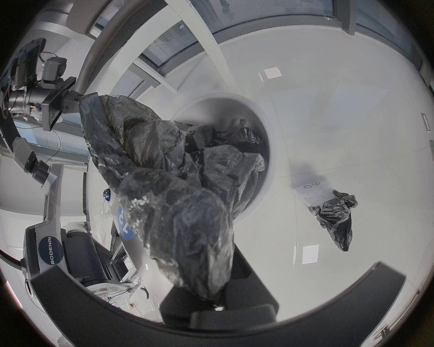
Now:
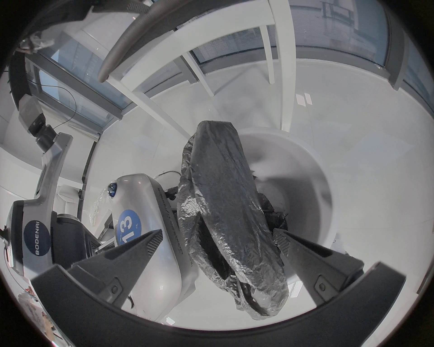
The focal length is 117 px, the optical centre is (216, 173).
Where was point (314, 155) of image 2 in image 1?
[238, 100]
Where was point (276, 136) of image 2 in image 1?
[208, 100]
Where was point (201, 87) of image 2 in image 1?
[164, 88]
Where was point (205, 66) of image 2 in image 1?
[163, 68]
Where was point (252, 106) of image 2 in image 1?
[211, 90]
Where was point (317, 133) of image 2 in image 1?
[274, 93]
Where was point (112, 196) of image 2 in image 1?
[108, 200]
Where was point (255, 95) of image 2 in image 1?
[212, 80]
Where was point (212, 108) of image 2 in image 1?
[178, 103]
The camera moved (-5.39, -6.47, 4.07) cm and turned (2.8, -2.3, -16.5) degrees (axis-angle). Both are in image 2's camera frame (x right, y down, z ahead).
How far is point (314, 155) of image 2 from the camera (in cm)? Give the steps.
Same point in image 1: (238, 100)
Lens distortion: too large to triangulate
Estimated depth ≈ 11.9 cm
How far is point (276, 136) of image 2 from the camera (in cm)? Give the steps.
Same point in image 1: (208, 100)
Lens distortion: too large to triangulate
Estimated depth ≈ 14.9 cm
